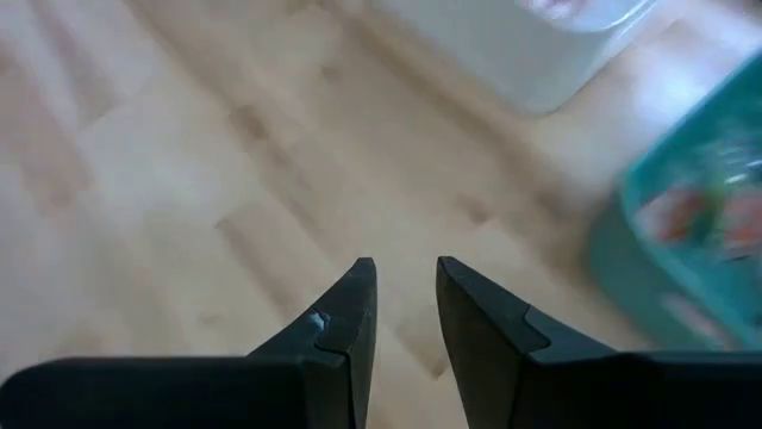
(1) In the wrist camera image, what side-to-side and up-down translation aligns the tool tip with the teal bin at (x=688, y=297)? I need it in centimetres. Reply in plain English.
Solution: The end effector points straight at the teal bin after shifting 10.4 cm right and 2.3 cm down.
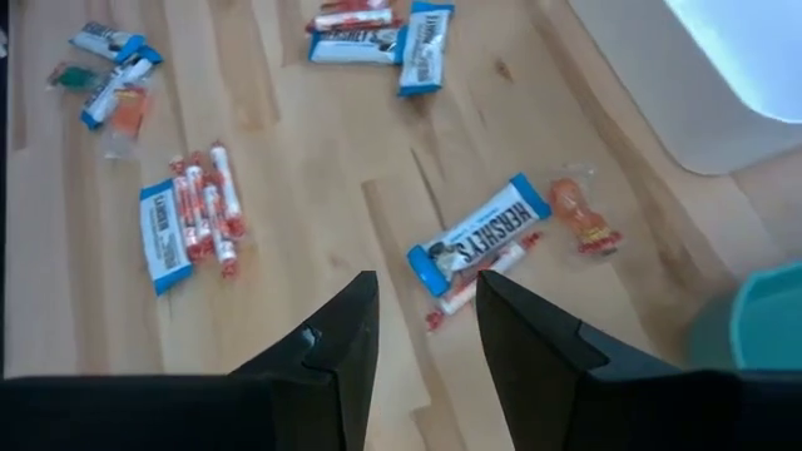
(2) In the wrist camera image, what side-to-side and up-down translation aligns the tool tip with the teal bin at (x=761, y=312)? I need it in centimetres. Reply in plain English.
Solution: The end effector points straight at the teal bin after shifting 18.6 cm right and 6.7 cm down.
